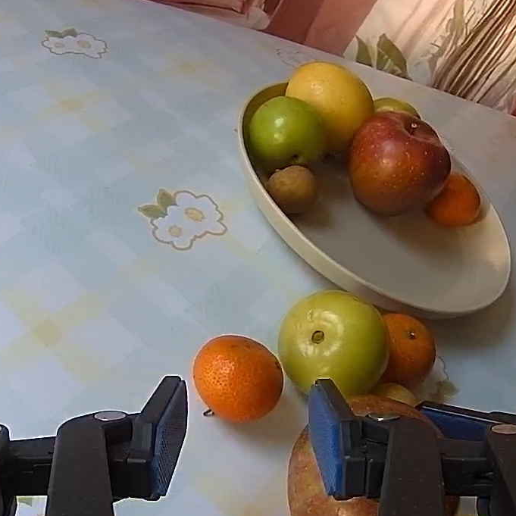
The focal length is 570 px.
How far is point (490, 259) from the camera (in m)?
0.35
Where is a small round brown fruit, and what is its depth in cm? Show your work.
Position in the image: (292, 186)
Edges: (283, 168), (305, 211)
Span in the image = √((305 - 283)² + (211 - 168)²) = 48 px
Real span ≈ 2.6 cm
Depth = focal length · real span / span in the image = 570 · 2.6 / 48 = 30.9 cm
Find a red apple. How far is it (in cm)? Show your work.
Position in the image: (397, 155)
Edges: (385, 111), (410, 210)
Span in the image = √((410 - 385)² + (210 - 111)²) = 102 px
Real span ≈ 5.9 cm
Depth = focal length · real span / span in the image = 570 · 5.9 / 102 = 33.0 cm
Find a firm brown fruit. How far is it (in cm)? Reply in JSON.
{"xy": [317, 514], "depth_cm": 17.5}
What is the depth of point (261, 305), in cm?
27.0
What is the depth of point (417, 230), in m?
0.36
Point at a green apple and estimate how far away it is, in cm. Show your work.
Position in the image: (333, 337)
Edges: (278, 343), (388, 343)
Span in the image = 388 - 278 = 110 px
Real span ≈ 4.6 cm
Depth = focal length · real span / span in the image = 570 · 4.6 / 110 = 23.8 cm
